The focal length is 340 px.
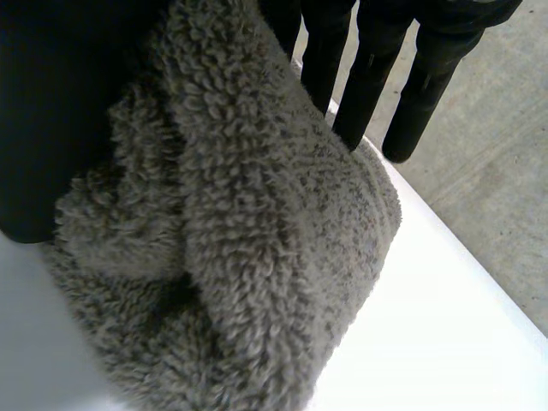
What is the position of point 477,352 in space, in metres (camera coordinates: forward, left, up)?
(0.241, -0.149, -0.108)

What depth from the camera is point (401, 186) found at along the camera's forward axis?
0.577 m

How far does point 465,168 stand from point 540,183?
0.107 metres

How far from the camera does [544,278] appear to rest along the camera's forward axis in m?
0.501

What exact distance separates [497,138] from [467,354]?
45.8 cm

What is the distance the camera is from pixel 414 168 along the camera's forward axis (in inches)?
24.85

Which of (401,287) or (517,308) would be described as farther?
(517,308)

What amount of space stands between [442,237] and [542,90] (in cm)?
29.5

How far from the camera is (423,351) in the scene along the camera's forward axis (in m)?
0.188

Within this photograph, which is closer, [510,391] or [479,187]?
[510,391]

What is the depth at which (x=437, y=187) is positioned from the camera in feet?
1.982

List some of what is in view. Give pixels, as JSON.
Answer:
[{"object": "towel", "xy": [257, 257]}]

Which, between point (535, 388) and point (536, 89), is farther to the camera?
point (536, 89)

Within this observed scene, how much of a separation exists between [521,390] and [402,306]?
0.133 metres

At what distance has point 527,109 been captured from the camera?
0.530 metres

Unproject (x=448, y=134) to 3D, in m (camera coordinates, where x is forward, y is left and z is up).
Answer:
(0.599, -0.317, 0.121)

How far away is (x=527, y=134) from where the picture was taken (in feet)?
1.728

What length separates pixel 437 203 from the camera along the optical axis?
23.66 inches
